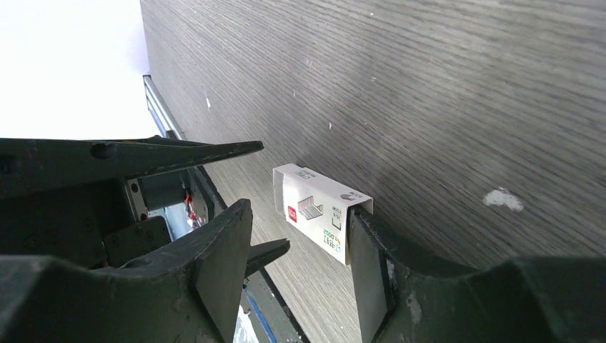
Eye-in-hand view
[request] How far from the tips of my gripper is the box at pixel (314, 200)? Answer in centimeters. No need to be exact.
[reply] 1 cm
